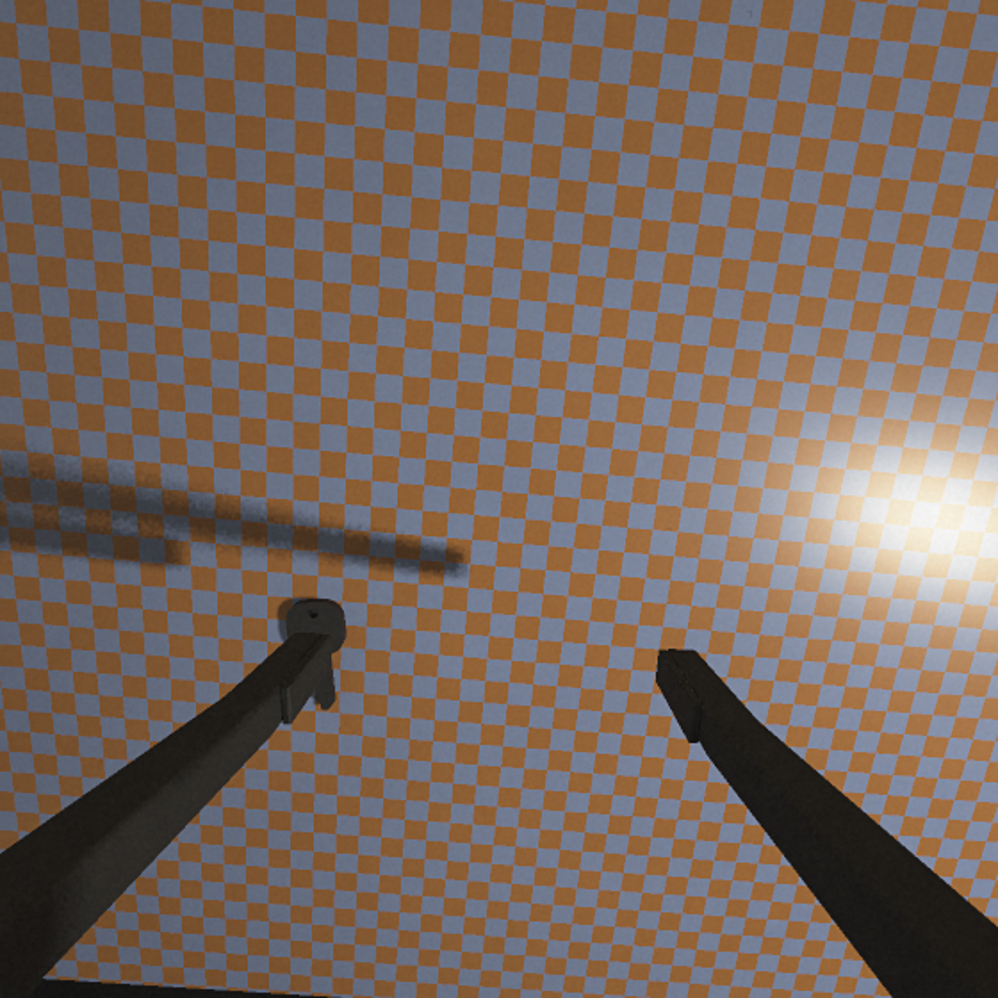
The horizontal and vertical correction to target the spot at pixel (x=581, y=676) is 34 mm right and 38 mm down.
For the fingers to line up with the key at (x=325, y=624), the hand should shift 66 mm left.
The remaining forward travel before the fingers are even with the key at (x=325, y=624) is 49 mm.
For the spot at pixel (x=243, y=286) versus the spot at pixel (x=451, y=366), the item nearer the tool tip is the spot at pixel (x=451, y=366).
